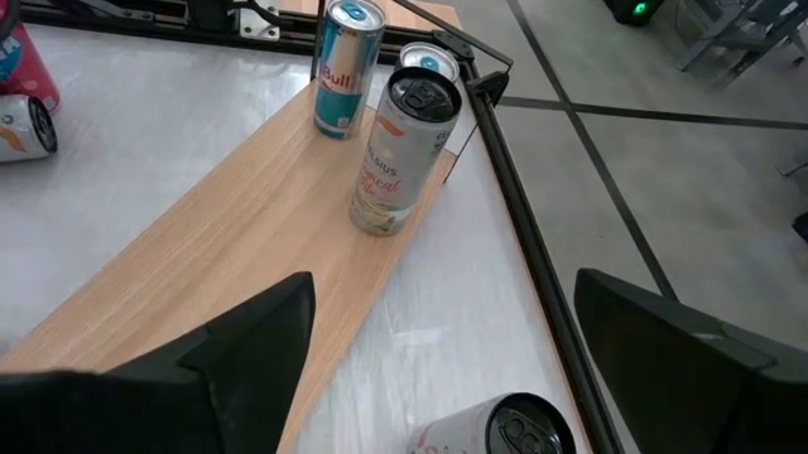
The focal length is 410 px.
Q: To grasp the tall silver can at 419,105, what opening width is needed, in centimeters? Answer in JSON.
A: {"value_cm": 5}
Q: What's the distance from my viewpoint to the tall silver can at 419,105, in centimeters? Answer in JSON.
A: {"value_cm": 28}
